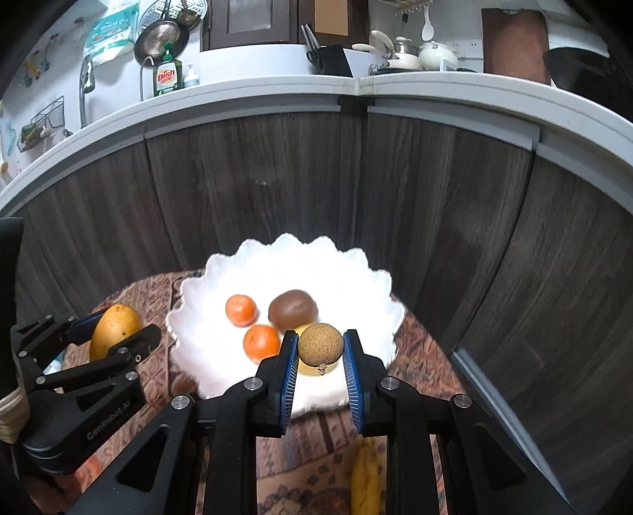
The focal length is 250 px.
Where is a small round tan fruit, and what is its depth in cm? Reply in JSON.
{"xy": [319, 342], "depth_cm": 11.2}
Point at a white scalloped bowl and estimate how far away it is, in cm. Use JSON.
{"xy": [350, 294], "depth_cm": 34.3}
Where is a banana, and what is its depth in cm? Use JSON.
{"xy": [366, 476], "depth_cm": 15.5}
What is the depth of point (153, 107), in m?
0.278
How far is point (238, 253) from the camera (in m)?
0.367
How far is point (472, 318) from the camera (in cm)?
30.8
